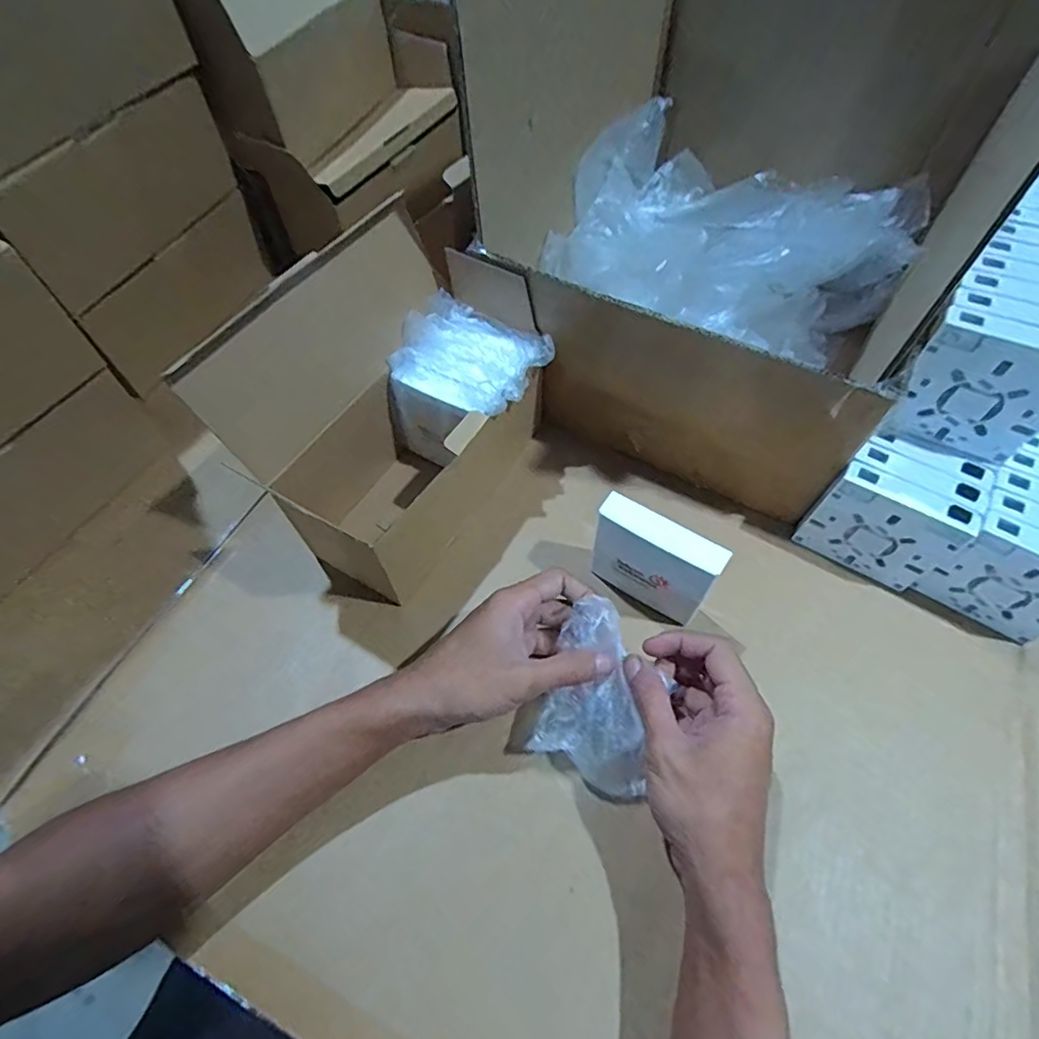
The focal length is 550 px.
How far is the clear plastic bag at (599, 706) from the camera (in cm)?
35.7
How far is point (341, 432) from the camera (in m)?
0.344
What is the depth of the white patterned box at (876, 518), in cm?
40.6
